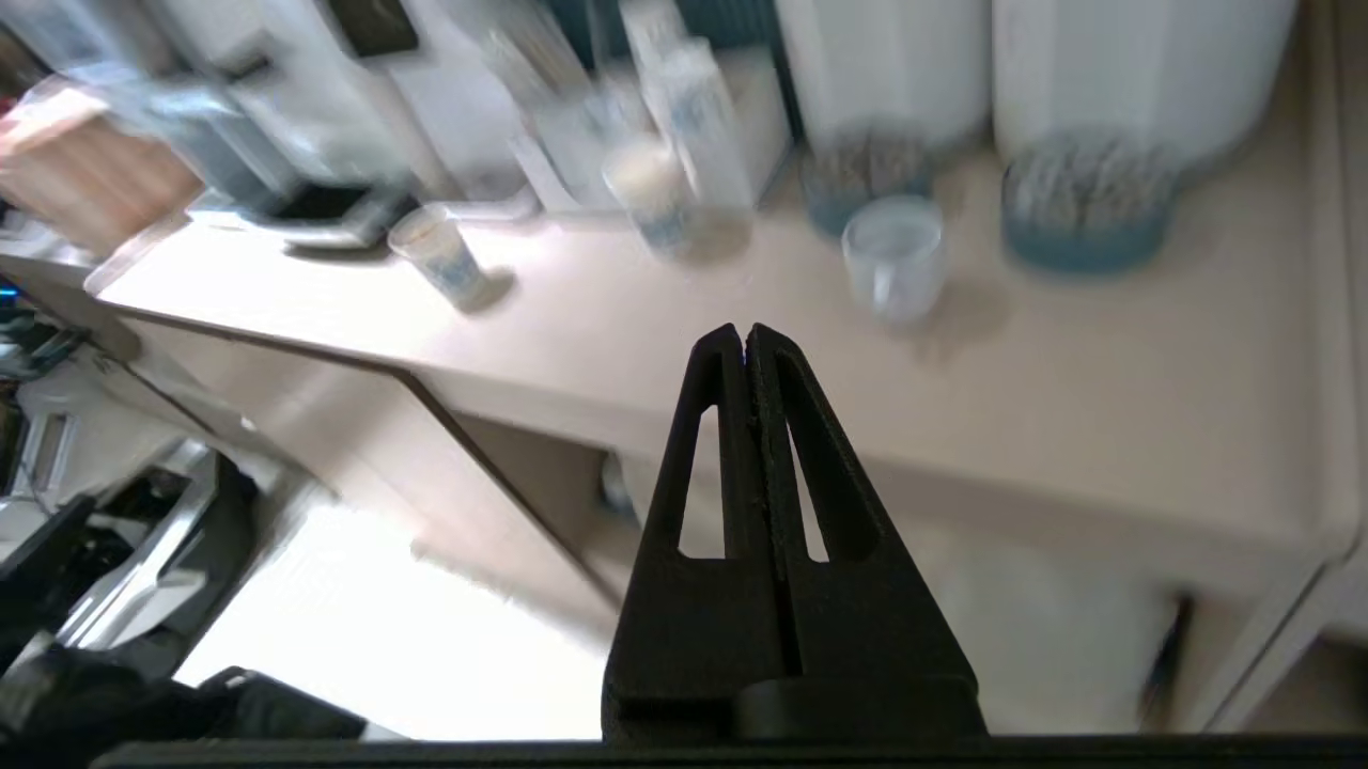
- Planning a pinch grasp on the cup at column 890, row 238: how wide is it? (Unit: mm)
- It measures about 74 millimeters.
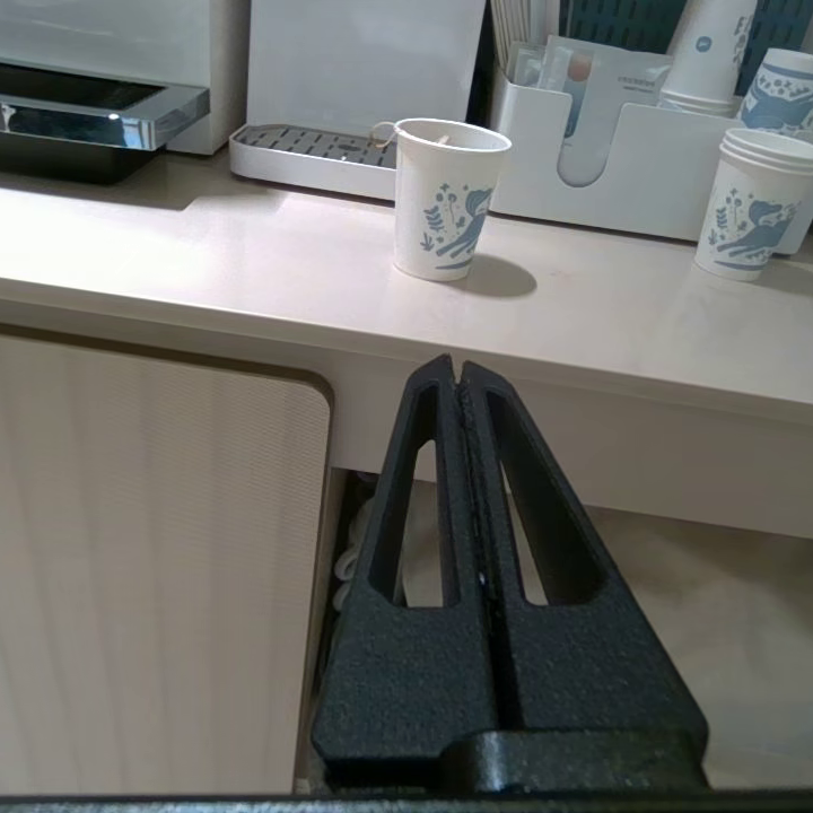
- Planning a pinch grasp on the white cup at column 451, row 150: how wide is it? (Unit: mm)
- It measures about 60 millimeters.
